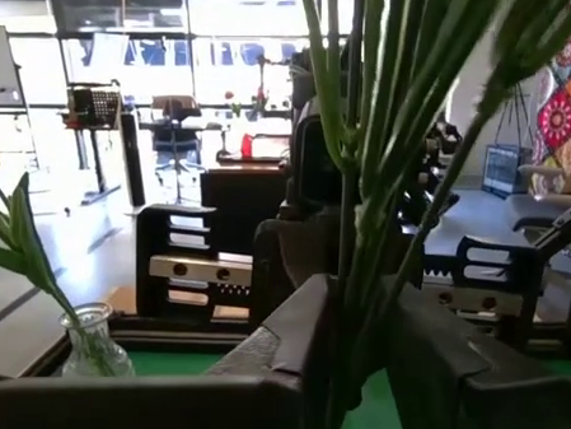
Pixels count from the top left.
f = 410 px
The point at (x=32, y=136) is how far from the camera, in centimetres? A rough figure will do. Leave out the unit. 432
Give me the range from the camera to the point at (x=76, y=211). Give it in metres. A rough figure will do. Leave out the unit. 4.01
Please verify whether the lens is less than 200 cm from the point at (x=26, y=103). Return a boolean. false
